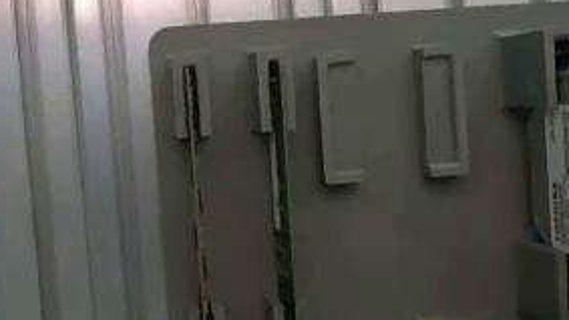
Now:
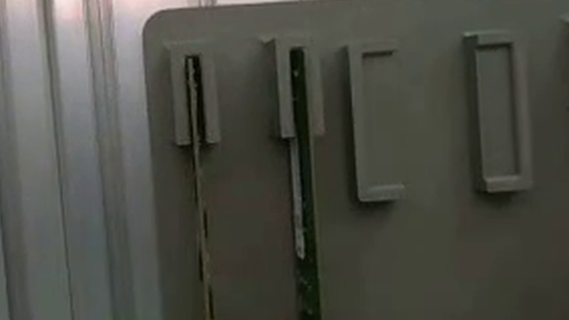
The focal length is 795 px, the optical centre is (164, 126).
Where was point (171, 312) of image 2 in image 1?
[172, 275]
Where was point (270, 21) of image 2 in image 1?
[253, 36]
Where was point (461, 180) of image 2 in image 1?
[411, 166]
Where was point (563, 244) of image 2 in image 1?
[496, 220]
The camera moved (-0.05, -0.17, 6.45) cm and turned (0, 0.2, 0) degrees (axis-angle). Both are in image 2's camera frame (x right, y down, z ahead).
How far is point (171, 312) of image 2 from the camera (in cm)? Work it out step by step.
Match in image 1: (172, 275)
Lens distortion: small
Corrected for the turn = (172, 275) rotated by (0, -0.2, 0) degrees = (169, 275)
Shift in y = 275 − 312 = -37 px
Pixels from centre = 275 − 126 = 149 px
Depth = (focal length × move down − pixels from centre × move ahead) ÷ shift = (795 × (-0.17) − 149 × 6.45) ÷ (-37) = (-135.15 − 961.05) ÷ (-37) = -1096.2 ÷ (-37) = 29.6 cm
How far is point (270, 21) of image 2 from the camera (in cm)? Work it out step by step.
Match in image 1: (253, 36)
Lens distortion: small
Corrected for the turn = (253, 36) rotated by (0, -0.2, 0) degrees = (250, 36)
Shift in x = 250 − 270 = -20 px
Pixels from centre = 250 − 164 = 86 px
Depth = (focal length × move right − pixels from centre × move ahead) ÷ shift = (795 × (-0.05) − 86 × 6.45) ÷ (-20) = (-39.75 − 554.7) ÷ (-20) = -594.45 ÷ (-20) = 29.7 cm
